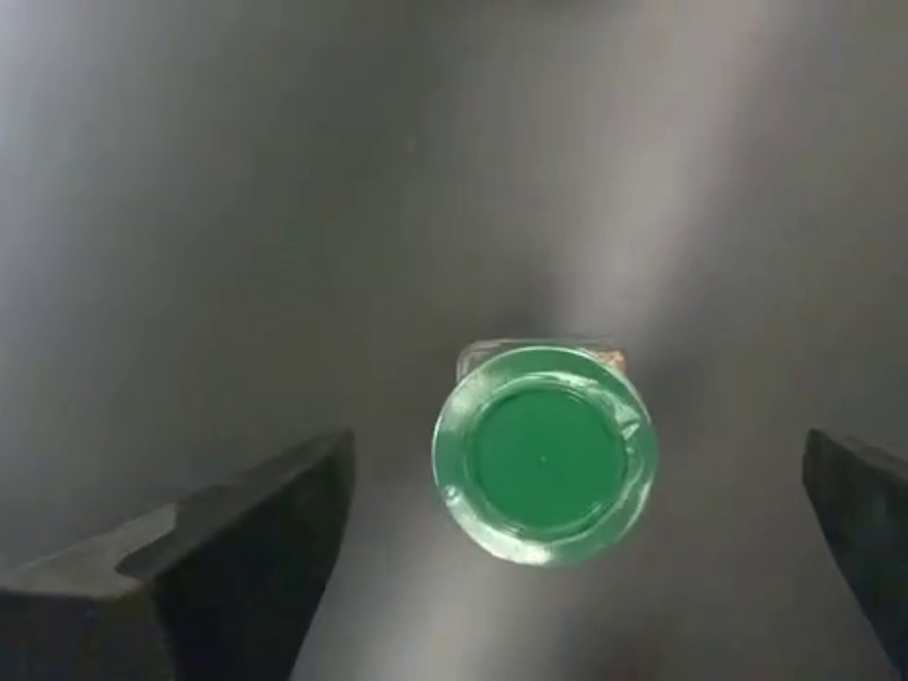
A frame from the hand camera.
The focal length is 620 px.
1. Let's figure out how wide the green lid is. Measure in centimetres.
Probably around 4.3 cm.
